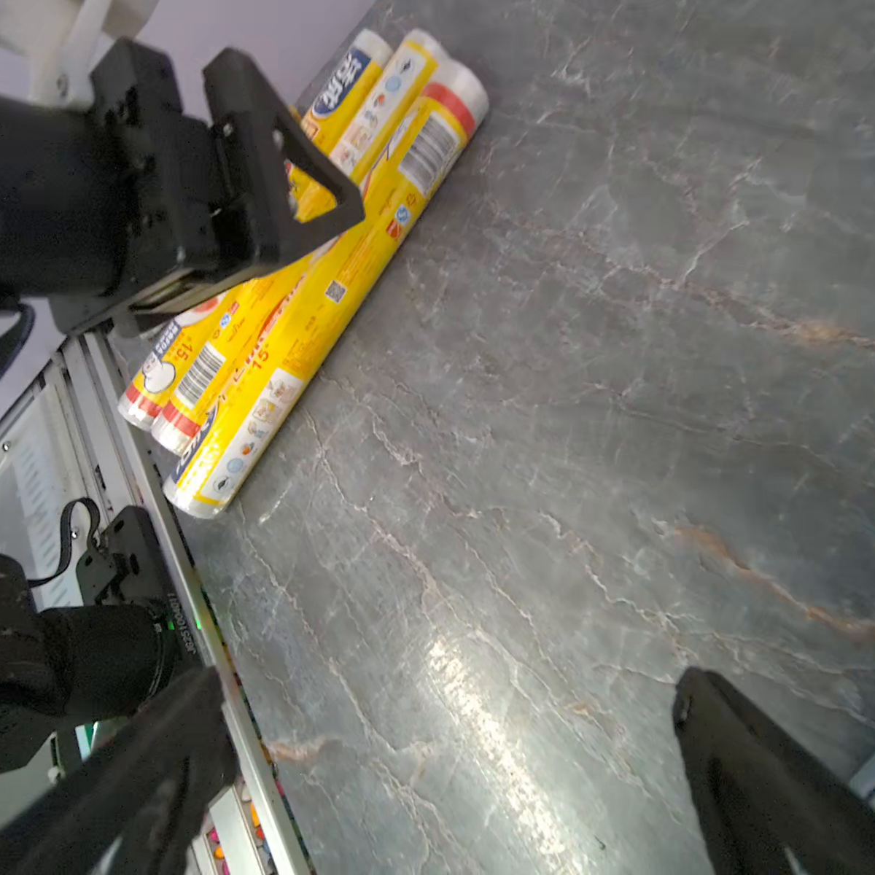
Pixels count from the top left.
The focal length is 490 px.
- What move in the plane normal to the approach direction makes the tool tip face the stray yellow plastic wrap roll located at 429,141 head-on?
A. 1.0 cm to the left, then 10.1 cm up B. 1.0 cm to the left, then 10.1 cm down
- A. 1.0 cm to the left, then 10.1 cm up
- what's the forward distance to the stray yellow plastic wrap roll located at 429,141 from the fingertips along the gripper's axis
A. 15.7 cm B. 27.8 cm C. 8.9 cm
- B. 27.8 cm
